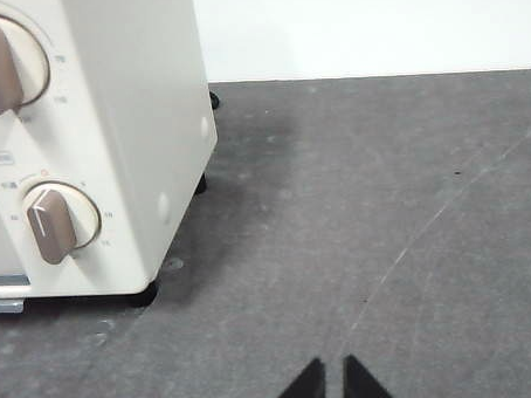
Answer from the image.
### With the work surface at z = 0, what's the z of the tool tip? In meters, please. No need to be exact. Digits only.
0.11

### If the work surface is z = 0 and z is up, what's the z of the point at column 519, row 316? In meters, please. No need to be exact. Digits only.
0.00

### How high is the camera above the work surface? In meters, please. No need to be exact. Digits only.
0.21

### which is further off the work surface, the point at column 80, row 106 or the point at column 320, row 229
point at column 80, row 106

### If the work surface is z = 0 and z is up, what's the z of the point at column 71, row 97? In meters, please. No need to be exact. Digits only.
0.14

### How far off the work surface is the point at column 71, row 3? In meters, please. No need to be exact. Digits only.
0.17

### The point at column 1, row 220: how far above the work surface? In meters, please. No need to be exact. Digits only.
0.08

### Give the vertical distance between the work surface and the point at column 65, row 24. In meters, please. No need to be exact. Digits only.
0.17

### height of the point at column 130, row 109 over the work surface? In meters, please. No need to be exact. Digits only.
0.12

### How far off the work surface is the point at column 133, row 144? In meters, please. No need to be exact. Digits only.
0.10

